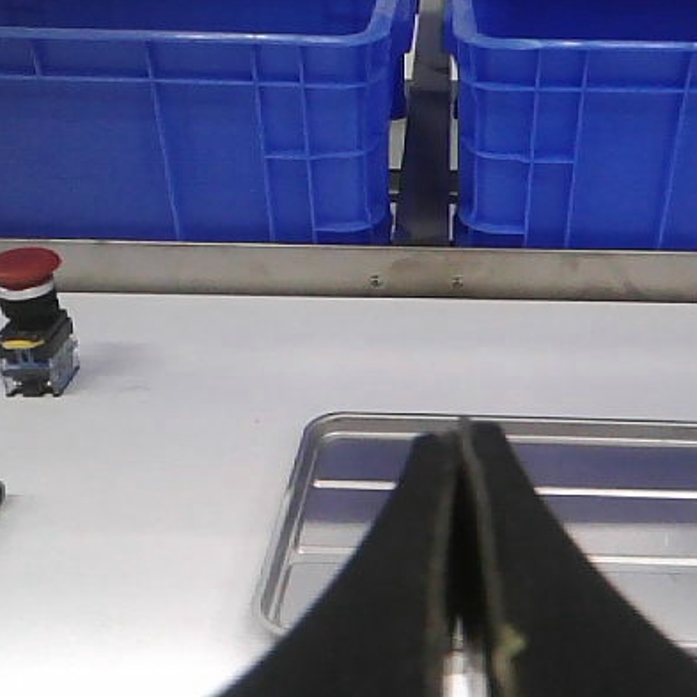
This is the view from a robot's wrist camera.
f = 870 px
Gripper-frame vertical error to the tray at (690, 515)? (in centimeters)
17.6 down

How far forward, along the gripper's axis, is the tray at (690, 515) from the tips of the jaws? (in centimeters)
22.7

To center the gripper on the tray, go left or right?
right

